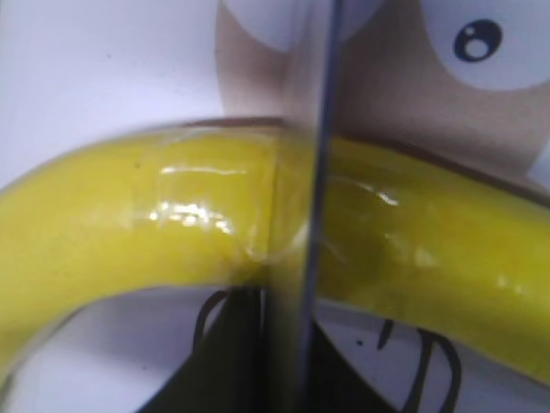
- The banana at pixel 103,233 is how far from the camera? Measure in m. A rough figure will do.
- 0.10 m
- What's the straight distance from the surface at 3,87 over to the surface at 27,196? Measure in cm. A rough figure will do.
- 4 cm
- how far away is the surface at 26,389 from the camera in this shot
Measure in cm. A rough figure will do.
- 13 cm
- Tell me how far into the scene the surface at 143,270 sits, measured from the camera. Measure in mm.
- 99 mm
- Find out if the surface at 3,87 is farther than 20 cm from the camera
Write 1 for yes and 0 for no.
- 0
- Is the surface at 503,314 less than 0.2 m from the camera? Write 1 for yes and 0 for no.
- 1
